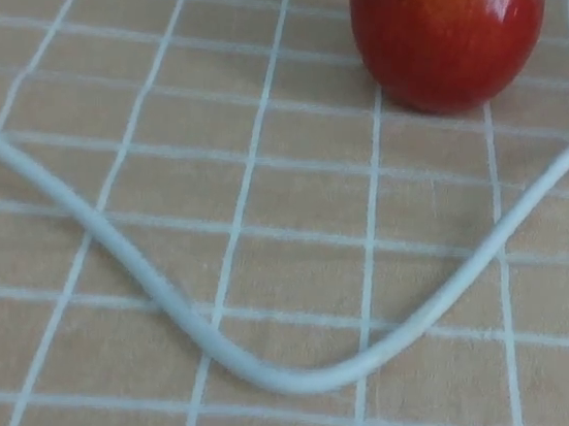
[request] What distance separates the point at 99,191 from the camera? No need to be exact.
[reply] The distance between the lens and the point at 99,191 is 34 cm.
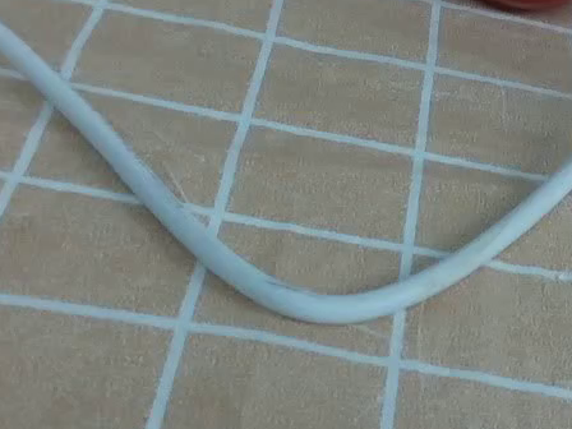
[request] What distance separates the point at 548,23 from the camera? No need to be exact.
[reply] The distance between the lens and the point at 548,23 is 38 cm.
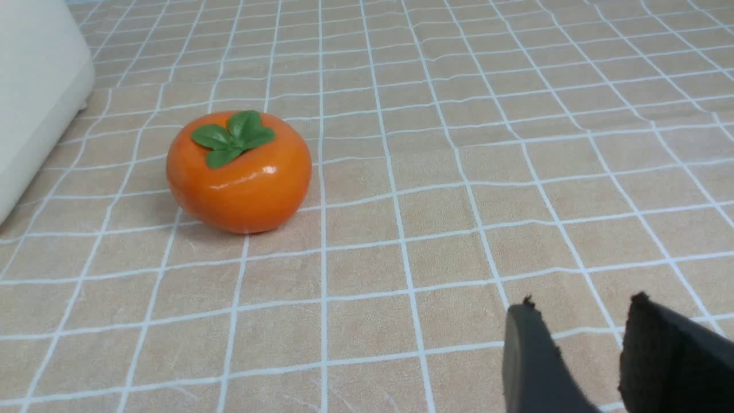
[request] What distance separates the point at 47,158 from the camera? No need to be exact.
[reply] The distance between the lens and the point at 47,158 is 41 cm.
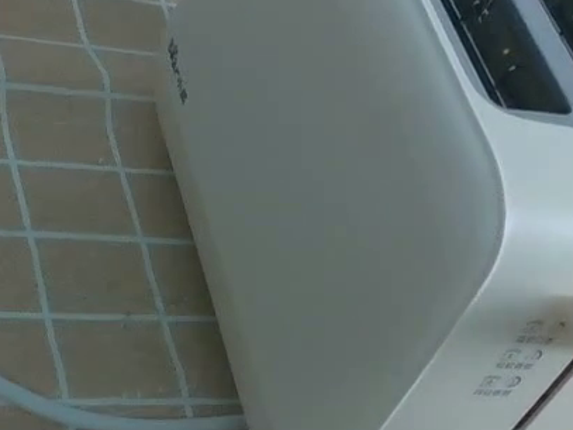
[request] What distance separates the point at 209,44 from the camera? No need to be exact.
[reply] The distance between the lens and the point at 209,44 is 48 cm.
